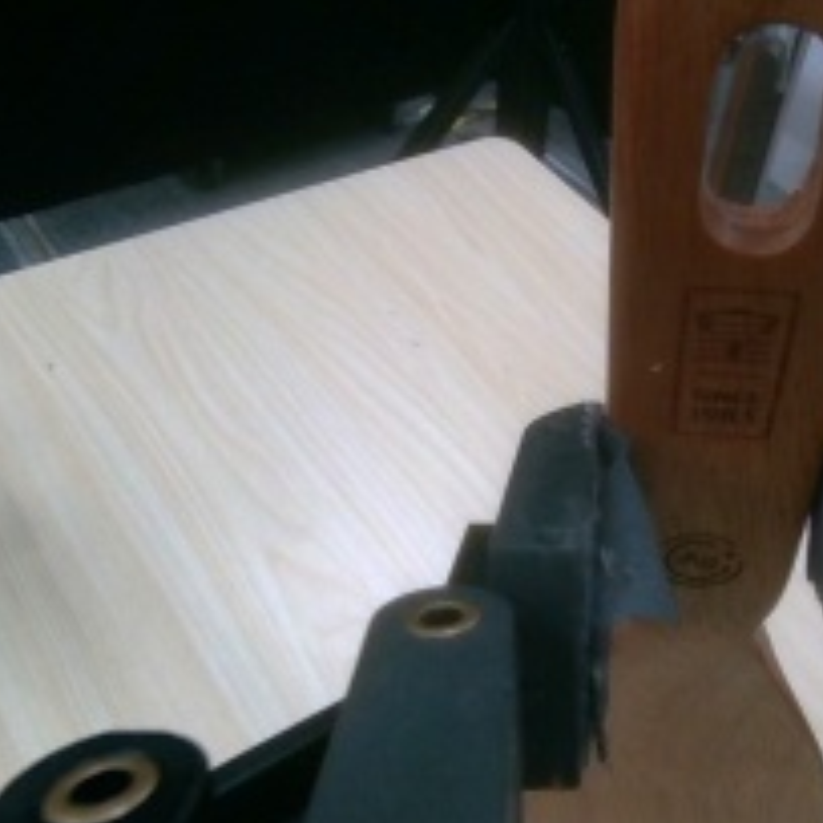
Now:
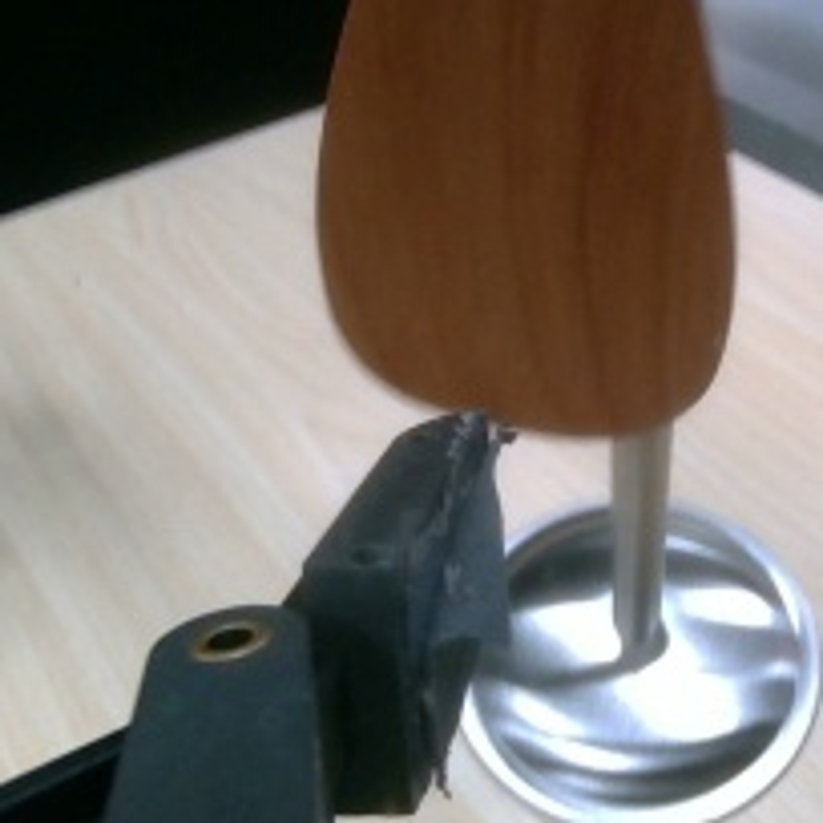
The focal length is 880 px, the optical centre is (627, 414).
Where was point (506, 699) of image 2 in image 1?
out of view
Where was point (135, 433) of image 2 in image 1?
[100, 548]
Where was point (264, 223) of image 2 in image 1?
[240, 320]
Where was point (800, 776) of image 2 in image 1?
out of view
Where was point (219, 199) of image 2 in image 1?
[198, 286]
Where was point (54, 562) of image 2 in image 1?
[15, 684]
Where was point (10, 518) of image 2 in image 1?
out of view
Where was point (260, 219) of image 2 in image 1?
[237, 315]
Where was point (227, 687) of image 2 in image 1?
on the gripper
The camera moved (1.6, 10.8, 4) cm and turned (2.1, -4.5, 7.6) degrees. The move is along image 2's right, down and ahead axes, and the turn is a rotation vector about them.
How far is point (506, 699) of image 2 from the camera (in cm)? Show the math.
In image 1: out of view, so can't triangulate
Estimated depth ≈ 32.7 cm
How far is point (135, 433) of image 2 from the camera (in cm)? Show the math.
In image 1: (100, 548)
Lens distortion: small
Corrected for the turn = (100, 548) rotated by (-2.1, 4.5, -7.6) degrees = (209, 637)
Parallax in y = 637 − 433 = 204 px
Pixels from centre = 637 − 414 = 223 px
Depth = (focal length × move down − pixels from centre × move ahead) / parallax = (880 × 10.8 − 223 × 4) / 204 = (9504 − 892) / 204 = 8612 / 204 = 42.2 cm
